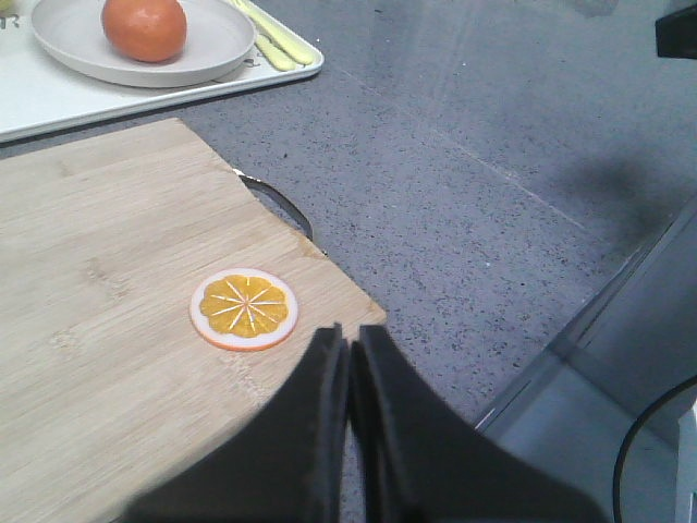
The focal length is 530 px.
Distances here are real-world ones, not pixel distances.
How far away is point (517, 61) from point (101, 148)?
0.517 metres

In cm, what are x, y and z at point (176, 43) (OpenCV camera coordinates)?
(-15.4, -17.3, 47.9)

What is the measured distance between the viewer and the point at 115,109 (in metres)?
0.419

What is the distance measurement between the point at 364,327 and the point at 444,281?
255mm

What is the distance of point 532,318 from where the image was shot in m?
0.355

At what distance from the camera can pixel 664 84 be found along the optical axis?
714 millimetres

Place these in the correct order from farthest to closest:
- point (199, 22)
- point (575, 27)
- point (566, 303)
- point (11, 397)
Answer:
1. point (575, 27)
2. point (199, 22)
3. point (566, 303)
4. point (11, 397)

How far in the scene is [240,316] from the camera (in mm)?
286

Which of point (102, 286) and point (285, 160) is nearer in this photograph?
point (102, 286)

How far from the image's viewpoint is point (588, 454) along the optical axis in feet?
4.155

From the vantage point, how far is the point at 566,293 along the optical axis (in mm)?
380

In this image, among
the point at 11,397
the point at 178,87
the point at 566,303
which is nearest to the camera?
the point at 11,397

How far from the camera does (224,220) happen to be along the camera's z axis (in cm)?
34.4

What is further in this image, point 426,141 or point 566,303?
point 426,141

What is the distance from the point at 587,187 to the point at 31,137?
0.459 m

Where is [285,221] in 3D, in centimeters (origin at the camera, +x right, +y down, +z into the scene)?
(-4.4, -1.1, 37.0)

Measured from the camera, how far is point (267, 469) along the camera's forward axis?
0.215 feet

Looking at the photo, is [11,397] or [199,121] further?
[199,121]

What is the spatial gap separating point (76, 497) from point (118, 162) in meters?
0.222

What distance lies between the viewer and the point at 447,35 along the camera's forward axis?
0.702 m

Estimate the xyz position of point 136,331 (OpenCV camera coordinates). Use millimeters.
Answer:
(-108, 48, 274)

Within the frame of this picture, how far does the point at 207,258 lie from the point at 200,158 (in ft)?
0.333

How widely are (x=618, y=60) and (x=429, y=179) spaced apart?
1.530 feet
